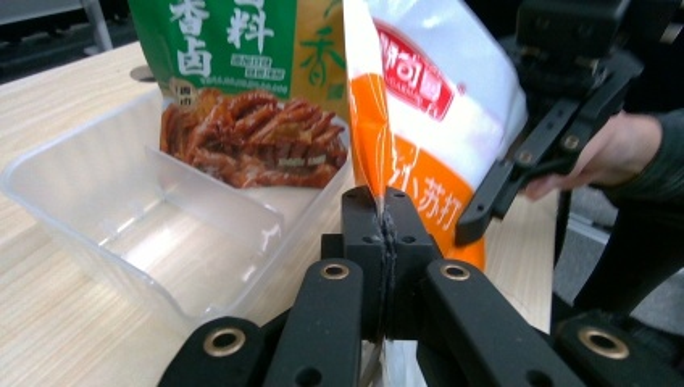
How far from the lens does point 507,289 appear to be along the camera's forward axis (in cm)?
30.2

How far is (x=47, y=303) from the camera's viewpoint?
23.2 centimetres

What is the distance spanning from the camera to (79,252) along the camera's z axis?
0.670ft

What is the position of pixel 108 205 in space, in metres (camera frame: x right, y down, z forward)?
(-0.177, 0.009, 0.263)

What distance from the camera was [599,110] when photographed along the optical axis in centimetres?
17.9

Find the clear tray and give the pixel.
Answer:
[121, 210]

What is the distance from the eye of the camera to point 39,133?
13.56 inches

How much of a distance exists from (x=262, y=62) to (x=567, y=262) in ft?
4.448

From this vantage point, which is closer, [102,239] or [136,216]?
[102,239]

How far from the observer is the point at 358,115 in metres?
0.105

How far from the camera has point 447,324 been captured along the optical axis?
61 millimetres

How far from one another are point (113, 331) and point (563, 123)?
298 millimetres

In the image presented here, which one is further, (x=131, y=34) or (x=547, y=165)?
(x=131, y=34)

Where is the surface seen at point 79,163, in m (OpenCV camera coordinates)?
(-0.174, -0.020, 0.231)

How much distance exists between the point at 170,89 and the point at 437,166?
202mm

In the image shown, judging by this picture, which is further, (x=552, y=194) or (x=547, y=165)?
(x=552, y=194)

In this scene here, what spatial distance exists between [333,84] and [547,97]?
0.148m

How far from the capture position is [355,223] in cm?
9.0
